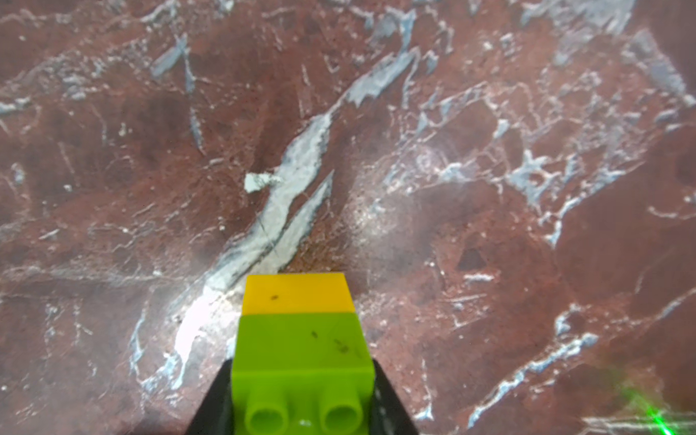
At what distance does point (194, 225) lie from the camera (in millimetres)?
99

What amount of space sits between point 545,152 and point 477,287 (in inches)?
1.80

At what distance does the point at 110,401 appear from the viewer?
115 millimetres

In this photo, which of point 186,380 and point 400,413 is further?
point 186,380

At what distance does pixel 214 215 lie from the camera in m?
0.099

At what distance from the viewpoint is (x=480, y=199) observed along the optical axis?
115 mm

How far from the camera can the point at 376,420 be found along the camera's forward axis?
81mm

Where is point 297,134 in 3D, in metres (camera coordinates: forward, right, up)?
(0.095, -0.015, 0.022)

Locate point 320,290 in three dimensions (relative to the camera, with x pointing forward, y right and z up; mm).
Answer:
(97, -8, -18)

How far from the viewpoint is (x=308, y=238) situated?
10.8 centimetres

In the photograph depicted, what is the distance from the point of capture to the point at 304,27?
8.6 cm

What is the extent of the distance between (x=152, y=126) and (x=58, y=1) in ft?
0.115

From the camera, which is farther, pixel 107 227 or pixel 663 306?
pixel 663 306

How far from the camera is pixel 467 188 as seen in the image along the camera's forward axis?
113mm

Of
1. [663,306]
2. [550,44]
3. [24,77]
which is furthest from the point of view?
[663,306]

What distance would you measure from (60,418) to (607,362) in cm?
20.1

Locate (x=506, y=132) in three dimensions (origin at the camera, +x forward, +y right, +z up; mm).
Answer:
(109, 46, 24)

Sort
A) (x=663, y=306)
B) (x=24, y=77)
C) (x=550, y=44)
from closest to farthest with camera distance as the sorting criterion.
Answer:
(x=24, y=77)
(x=550, y=44)
(x=663, y=306)

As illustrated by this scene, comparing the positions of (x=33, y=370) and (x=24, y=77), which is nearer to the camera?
(x=24, y=77)

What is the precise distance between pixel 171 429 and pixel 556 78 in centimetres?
16.7

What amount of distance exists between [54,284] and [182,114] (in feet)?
0.213

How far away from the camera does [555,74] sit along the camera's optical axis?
0.345 ft

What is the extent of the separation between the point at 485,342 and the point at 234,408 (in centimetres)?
9.6
